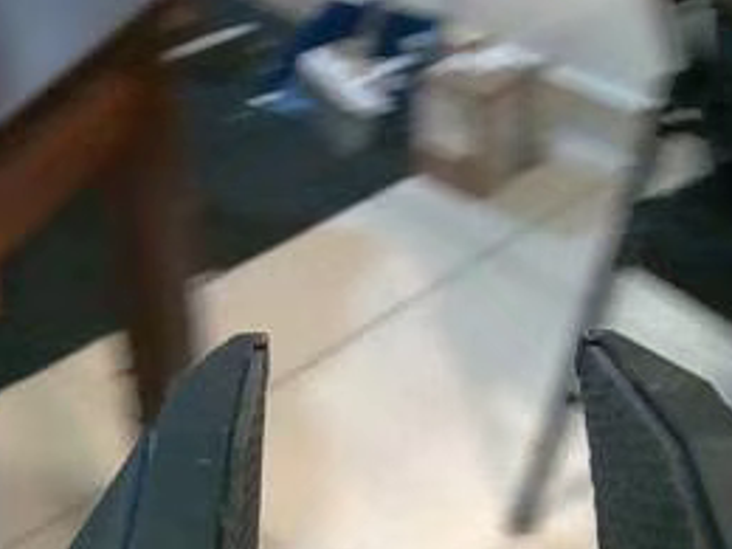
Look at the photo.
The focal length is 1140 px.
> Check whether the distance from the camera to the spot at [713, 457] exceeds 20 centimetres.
No.
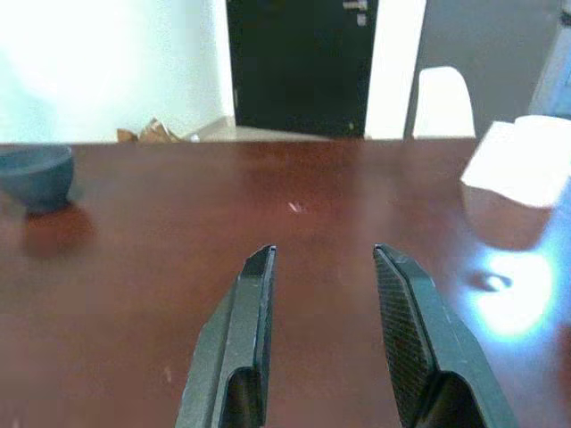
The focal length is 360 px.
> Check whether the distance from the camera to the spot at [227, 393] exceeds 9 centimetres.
No.
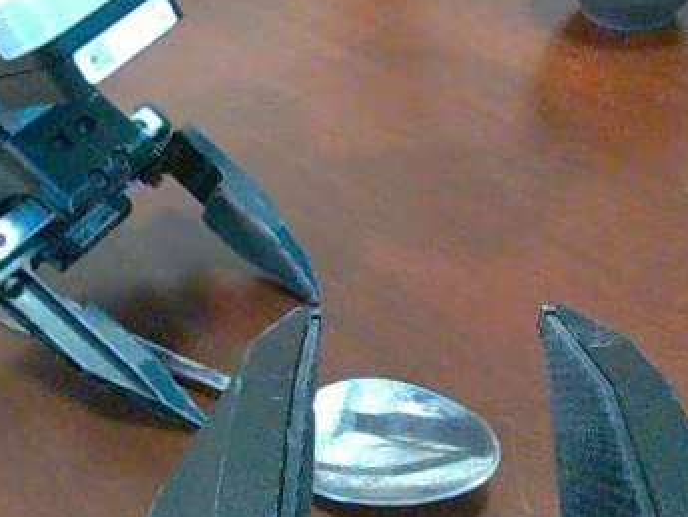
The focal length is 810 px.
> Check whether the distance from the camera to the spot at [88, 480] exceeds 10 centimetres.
Yes.
